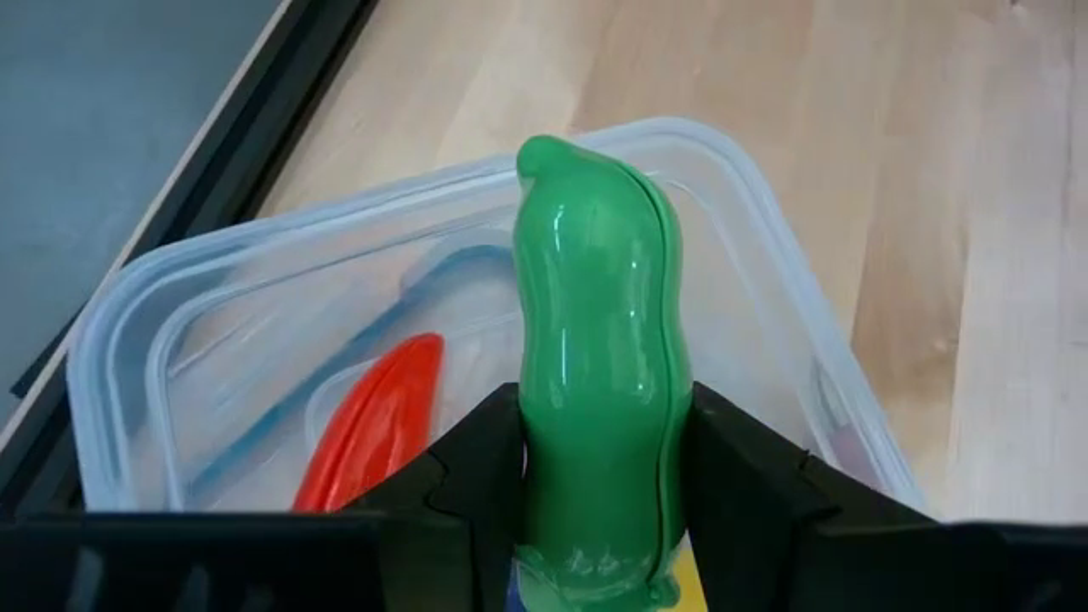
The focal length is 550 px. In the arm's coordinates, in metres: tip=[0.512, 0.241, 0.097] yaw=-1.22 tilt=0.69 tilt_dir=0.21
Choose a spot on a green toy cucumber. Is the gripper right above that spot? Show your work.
Green toy cucumber: pixel (606, 373)
Where the gripper would land: (600, 407)
Offset right in the picture ≈ -0.004 m
Offset up in the picture ≈ -0.001 m
Picture right, in the arm's axes = (cos(yaw), sin(yaw)) = (cos(-1.22), sin(-1.22)) = (0.344, -0.939)
Picture up, in the arm's axes = (-sin(yaw), cos(yaw)) = (0.939, 0.344)
Move = offset right × picture right + offset up × picture up = -0.004 × (0.344, -0.939) + (-0.001) × (0.939, 0.344) = (-0.002, 0.003) m
Goal = tip + move = (0.512, 0.241) + (-0.002, 0.003) = (0.510, 0.244) m
Distance to move = √((-0.002)² + 0.003²) = 0.004 m
Lined up (within 0.02 m)? 0.004 < 0.02, so yes
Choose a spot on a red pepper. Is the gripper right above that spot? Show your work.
Red pepper: pixel (376, 432)
Where the gripper would land: (600, 407)
Offset right in the picture ≈ -0.053 m
Offset up in the picture ≈ 0.000 m
Picture right, in the arm's axes = (cos(yaw), sin(yaw)) = (cos(-1.22), sin(-1.22)) = (0.344, -0.939)
Picture up, in the arm's axes = (-sin(yaw), cos(yaw)) = (0.939, 0.344)
Move = offset right × picture right + offset up × picture up = -0.053 × (0.344, -0.939) + 0.000 × (0.939, 0.344) = (-0.018, 0.050) m
Goal = tip + move = (0.512, 0.241) + (-0.018, 0.050) = (0.494, 0.291) m
Distance to move = √((-0.018)² + 0.050²) = 0.053 m
Lined up (within 0.02 m)? 0.053 ≥ 0.02, so no
